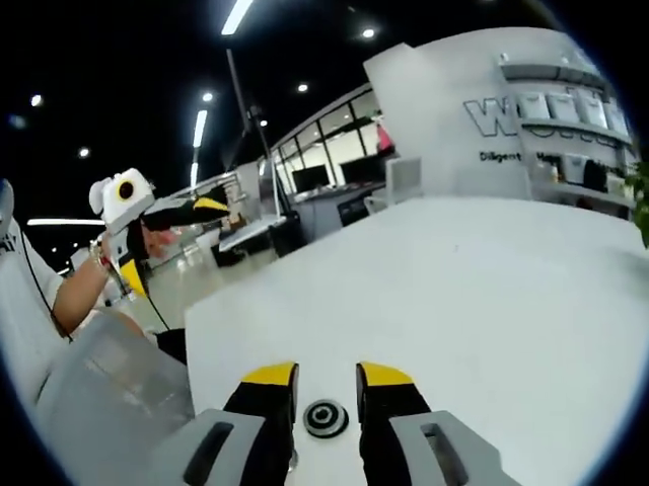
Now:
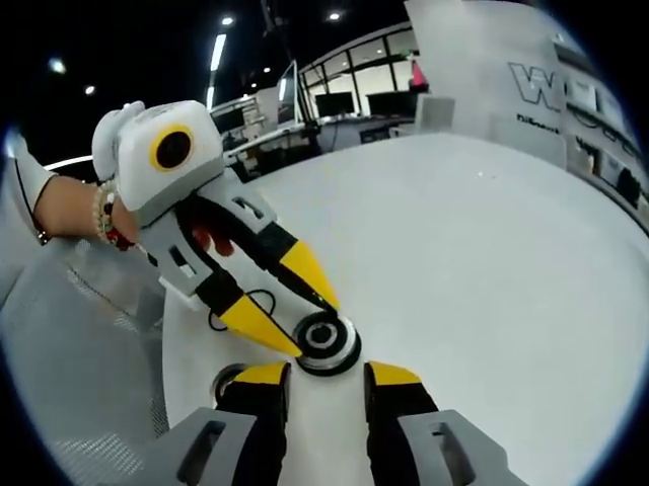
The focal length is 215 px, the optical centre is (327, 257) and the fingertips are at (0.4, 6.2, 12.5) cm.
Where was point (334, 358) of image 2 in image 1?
[331, 427]
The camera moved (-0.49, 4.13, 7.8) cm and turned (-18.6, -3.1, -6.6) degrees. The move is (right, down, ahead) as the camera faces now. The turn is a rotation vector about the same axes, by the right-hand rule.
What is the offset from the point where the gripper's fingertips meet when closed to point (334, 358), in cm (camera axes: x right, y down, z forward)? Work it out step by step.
Match in image 1: (331, 427)
Lens distortion: too large to triangulate
Depth ~ 11.3 cm
Right of the camera ~ 0.4 cm
Down from the camera ~ 5.8 cm
Offset = (right, down, depth) - fingertips = (0.4, 5.8, 11.3) - (0.4, 6.2, 12.5) = (0.0, -0.4, -1.2) cm
Between the fingers? yes
